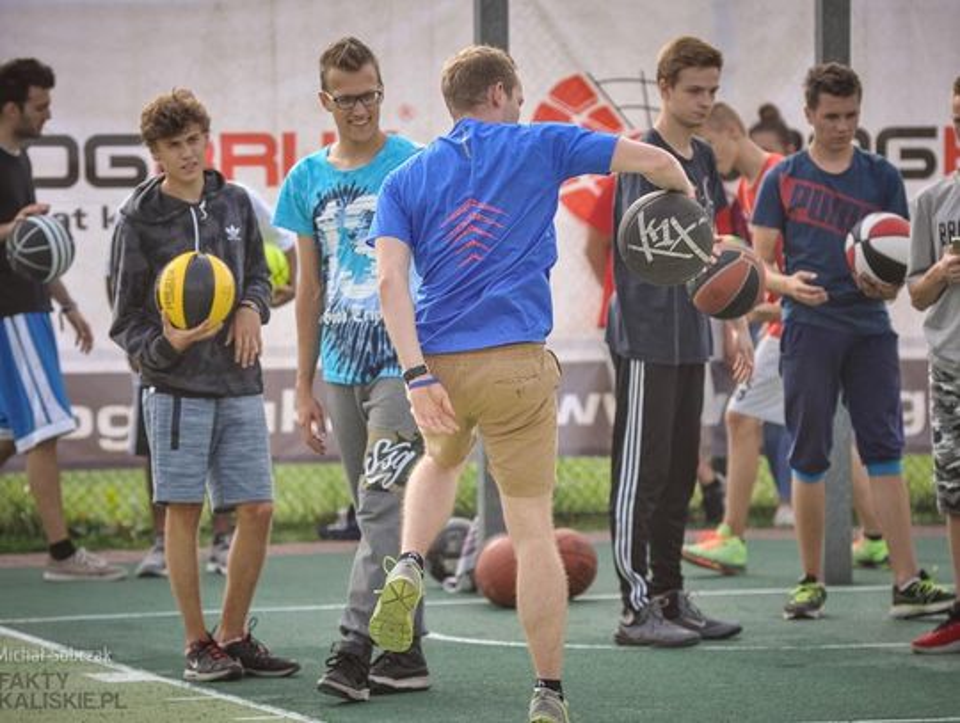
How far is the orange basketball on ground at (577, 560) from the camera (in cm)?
1580.4
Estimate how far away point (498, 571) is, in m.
15.64
